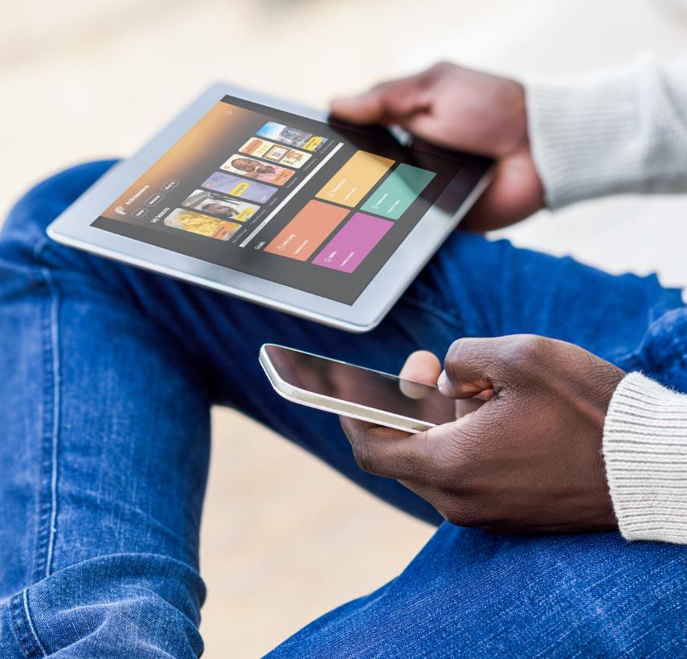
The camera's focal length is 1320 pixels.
> What distance is the white smartphone located at (357, 391) from the camera at, in millimeters?
631 mm
